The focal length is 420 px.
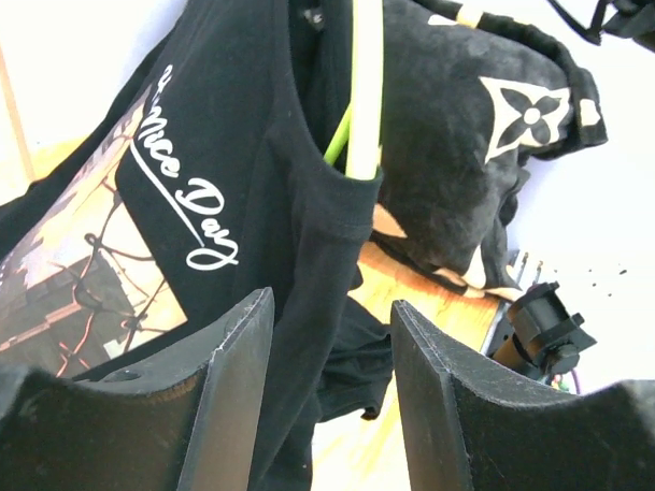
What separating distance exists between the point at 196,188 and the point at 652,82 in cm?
64.8

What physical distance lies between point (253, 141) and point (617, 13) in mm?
214

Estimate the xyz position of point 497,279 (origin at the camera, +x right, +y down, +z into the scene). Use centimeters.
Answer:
(25.6, 5.2, 62.8)

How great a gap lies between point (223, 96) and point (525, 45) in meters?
0.509

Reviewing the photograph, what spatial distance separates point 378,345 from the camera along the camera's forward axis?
35.2cm

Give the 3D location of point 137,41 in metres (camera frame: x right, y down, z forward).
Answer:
(-0.329, -0.353, 0.727)

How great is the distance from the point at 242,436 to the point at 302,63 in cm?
18.5

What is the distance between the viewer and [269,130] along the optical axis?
0.778ft

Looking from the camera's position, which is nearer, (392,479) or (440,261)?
(392,479)

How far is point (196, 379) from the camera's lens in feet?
0.235

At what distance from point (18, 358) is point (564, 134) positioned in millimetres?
639

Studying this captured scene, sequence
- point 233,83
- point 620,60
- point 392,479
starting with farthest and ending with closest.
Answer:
point 620,60 > point 392,479 > point 233,83

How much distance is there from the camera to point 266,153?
23.7cm

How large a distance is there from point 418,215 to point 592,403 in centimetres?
54.7

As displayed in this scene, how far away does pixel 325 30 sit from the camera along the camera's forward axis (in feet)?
0.676

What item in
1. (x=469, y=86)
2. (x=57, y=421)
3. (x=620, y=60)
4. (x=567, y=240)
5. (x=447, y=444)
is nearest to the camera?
(x=57, y=421)

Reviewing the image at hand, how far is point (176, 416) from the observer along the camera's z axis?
6.0 centimetres

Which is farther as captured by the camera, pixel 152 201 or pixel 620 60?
pixel 620 60

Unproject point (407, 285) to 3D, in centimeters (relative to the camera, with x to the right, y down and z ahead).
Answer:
(12.1, 6.1, 64.0)

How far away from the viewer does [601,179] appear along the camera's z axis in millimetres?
673

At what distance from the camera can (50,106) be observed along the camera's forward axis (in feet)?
2.157

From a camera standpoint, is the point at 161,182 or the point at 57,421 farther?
the point at 161,182

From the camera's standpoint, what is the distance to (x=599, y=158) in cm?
65.7
